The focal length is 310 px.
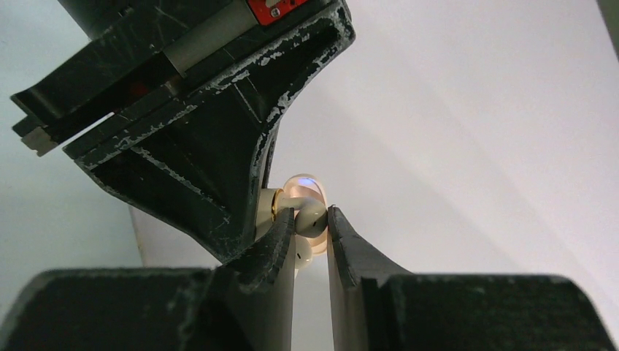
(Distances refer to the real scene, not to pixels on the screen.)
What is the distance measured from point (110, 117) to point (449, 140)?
1.912 feet

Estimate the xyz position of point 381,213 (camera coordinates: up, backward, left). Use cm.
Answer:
(-7.0, -59.2, -13.1)

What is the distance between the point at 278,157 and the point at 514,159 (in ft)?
1.44

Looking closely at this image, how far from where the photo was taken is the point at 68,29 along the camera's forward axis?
1.924ft

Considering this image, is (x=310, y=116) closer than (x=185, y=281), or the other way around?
(x=185, y=281)

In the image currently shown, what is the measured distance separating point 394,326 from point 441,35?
661 millimetres

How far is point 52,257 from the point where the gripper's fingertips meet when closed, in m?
0.46

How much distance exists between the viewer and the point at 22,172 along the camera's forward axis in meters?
0.42

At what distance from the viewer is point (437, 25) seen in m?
0.59

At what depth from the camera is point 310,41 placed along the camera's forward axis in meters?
0.09

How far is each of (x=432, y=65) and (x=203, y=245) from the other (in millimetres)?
577

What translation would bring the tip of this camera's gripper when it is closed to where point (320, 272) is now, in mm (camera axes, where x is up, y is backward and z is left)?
(-165, -451, -16)

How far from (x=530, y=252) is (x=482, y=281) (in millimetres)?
662

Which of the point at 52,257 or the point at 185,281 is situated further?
the point at 52,257

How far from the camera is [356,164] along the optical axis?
599mm

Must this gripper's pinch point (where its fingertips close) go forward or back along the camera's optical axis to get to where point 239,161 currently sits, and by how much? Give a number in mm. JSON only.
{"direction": "back", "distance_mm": 33}

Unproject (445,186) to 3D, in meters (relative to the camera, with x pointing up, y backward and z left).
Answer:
(-0.017, -0.581, -0.248)

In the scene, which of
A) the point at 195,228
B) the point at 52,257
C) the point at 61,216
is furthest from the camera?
the point at 61,216

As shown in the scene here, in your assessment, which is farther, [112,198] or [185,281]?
[112,198]

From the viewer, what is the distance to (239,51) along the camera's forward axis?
8.6 cm

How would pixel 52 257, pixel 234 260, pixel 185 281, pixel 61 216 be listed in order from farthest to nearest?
pixel 61 216
pixel 52 257
pixel 234 260
pixel 185 281

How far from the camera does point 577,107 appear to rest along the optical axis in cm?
55.8

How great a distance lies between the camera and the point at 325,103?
609 mm

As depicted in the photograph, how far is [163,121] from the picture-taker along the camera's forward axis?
9.6 cm

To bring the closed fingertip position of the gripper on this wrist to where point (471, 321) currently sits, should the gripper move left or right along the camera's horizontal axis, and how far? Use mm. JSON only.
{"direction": "right", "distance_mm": 16}

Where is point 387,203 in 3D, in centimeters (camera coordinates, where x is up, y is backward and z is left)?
(-5.0, -59.2, -14.1)

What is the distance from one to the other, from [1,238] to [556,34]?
35.50 inches
